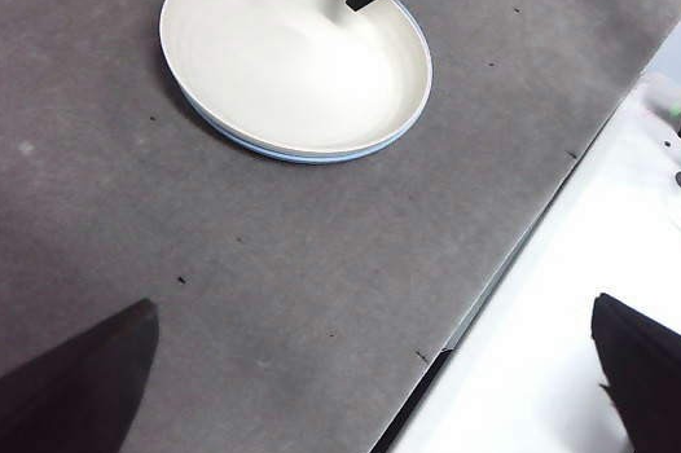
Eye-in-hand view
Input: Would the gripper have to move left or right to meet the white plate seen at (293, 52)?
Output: left
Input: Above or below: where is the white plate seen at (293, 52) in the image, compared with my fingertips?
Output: above
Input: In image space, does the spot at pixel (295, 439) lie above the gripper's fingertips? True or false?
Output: false
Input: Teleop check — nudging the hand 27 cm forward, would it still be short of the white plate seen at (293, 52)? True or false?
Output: true
